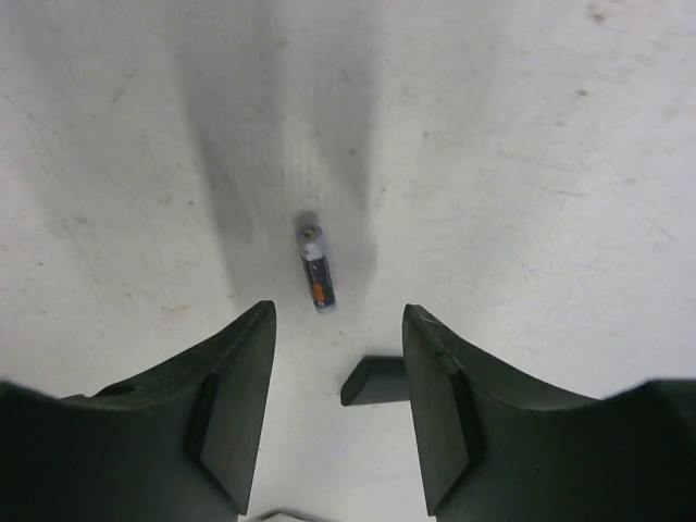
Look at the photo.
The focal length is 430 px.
(1) In terms of depth, which comes first from the camera: point [539, 228] or point [382, 343]?
Solution: Point [539, 228] is closer.
(2) Find the depth of point [247, 451].
Solution: Roughly 10.8 cm from the viewpoint.
(3) What's the distance from my viewpoint to point [45, 270]?
Solution: I'd say 14.6 cm.
